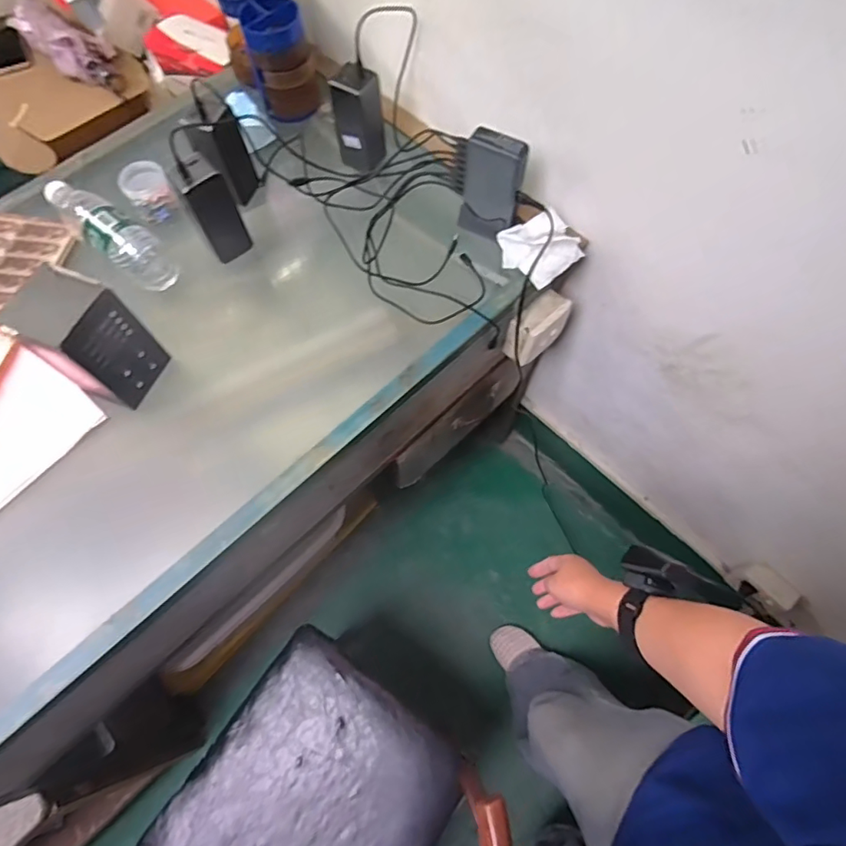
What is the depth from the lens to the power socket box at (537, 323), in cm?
79.1
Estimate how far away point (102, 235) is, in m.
0.691
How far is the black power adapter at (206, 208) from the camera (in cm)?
67.9
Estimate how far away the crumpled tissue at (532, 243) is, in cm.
71.1
